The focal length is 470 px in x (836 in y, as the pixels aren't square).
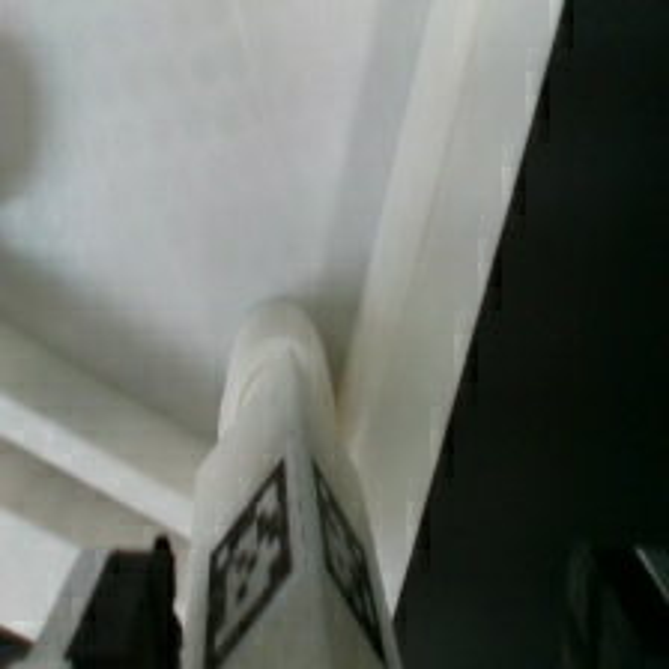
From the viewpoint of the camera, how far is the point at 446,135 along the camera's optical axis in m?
0.129

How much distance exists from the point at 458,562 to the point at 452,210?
83mm

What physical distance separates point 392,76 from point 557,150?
0.058 metres

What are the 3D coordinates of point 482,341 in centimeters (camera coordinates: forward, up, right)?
(16.5, -0.2, 5.0)

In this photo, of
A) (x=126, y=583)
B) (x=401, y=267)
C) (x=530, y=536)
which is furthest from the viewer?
(x=530, y=536)

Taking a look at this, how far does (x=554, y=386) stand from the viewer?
0.171 meters

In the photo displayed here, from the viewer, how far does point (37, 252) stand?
143 millimetres

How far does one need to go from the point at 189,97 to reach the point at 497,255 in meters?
0.104

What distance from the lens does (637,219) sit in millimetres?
166

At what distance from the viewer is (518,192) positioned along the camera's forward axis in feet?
0.522

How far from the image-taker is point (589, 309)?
0.169 m

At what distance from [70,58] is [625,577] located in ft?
0.503

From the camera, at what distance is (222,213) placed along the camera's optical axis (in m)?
0.148

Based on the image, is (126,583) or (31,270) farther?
(31,270)

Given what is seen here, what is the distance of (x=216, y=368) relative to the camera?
154 millimetres

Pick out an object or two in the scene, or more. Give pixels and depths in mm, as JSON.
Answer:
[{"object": "white leg", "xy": [264, 494], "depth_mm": 90}, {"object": "large white tray", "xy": [180, 180], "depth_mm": 145}]

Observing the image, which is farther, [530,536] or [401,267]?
[530,536]

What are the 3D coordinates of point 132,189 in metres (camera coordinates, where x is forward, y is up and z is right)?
(0.144, 0.024, -0.063)
